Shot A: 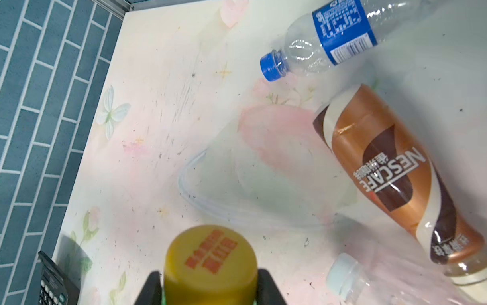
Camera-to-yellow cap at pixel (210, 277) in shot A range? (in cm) 8.1
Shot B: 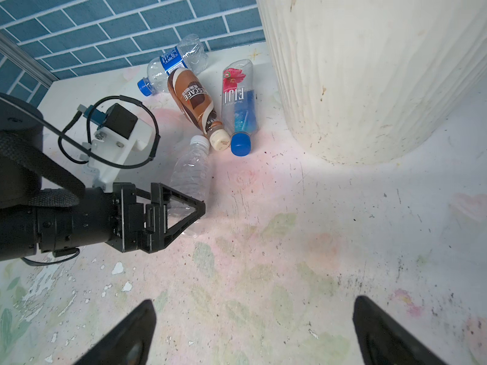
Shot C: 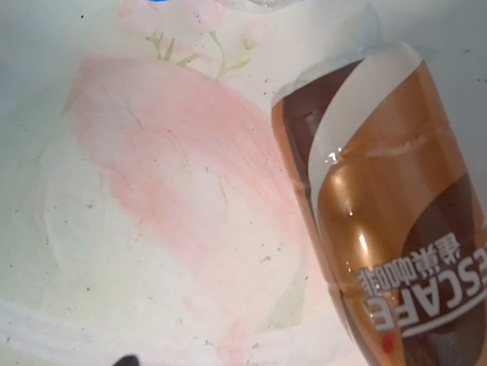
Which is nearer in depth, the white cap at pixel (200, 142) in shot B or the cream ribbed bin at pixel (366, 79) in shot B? cream ribbed bin
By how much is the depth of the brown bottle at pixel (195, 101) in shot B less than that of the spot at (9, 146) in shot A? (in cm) 13.0
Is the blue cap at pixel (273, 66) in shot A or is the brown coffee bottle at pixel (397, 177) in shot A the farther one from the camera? blue cap
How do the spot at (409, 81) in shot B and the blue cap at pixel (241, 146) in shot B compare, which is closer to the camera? spot at (409, 81) in shot B
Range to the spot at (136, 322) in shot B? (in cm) 7.9
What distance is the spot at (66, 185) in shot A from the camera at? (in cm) 59.6
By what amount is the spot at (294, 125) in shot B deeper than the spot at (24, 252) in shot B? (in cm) 12.4
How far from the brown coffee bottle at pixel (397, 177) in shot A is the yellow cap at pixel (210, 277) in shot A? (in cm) 18.8
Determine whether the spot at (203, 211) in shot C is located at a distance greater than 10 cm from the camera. yes
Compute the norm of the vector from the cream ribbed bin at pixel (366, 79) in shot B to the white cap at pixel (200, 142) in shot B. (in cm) 25.2
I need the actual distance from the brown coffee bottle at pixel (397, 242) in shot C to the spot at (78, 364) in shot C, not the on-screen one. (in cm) 17.4
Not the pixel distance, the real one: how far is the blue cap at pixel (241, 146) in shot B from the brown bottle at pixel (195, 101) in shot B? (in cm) 11.6
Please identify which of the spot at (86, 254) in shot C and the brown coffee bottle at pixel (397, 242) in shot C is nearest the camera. brown coffee bottle at pixel (397, 242) in shot C
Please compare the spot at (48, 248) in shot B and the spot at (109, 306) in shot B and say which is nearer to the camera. spot at (48, 248) in shot B
